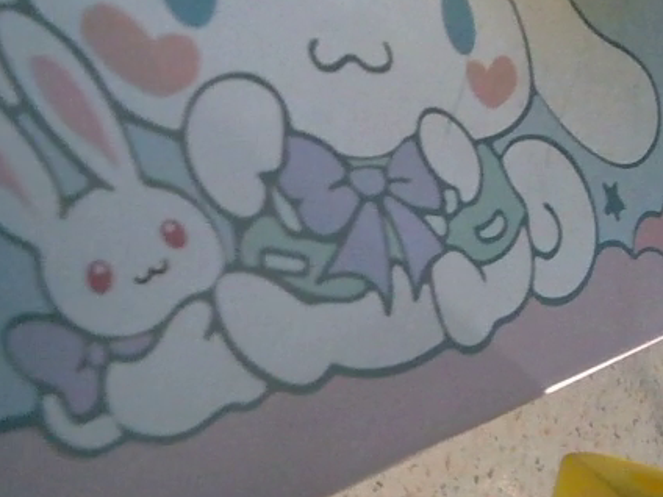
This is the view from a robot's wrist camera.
farthest of the spot at (601,404) and the spot at (593,218) - the spot at (601,404)
nearer of the spot at (638,72) and the spot at (415,89) - the spot at (415,89)
the spot at (166,61) depth (from camera) - 0.049 m
the spot at (516,41) range from camera - 0.077 m
viewer distance to the spot at (659,50) - 0.099 m
distance between the spot at (638,72) and the spot at (516,41) - 0.030 m
range the spot at (593,218) to the spot at (659,50) - 0.034 m
